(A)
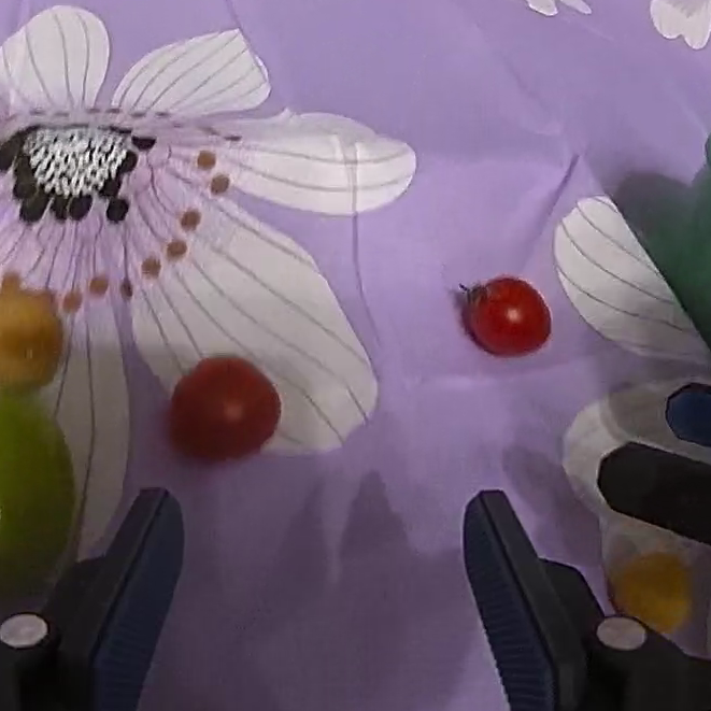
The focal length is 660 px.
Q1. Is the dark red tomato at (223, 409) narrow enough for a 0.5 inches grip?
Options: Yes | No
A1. No

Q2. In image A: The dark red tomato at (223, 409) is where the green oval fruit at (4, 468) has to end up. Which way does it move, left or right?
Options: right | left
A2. right

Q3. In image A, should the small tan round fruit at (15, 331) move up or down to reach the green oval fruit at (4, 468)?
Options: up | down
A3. down

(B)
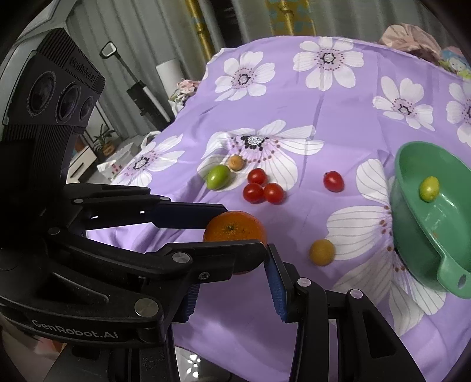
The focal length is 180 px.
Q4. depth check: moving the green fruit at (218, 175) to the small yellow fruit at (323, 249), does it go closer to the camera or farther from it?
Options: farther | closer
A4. closer

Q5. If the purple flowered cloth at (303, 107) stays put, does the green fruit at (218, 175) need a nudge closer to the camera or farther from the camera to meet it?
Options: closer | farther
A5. farther

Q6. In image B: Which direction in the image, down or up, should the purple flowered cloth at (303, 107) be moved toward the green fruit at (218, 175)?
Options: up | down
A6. down

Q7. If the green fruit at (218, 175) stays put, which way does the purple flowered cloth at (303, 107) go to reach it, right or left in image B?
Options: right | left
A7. left

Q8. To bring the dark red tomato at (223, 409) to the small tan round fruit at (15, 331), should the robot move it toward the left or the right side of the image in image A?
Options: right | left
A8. left

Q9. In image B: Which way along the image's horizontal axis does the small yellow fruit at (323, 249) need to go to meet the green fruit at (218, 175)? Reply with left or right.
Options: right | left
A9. left

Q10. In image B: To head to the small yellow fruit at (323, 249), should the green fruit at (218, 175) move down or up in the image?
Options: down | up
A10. down

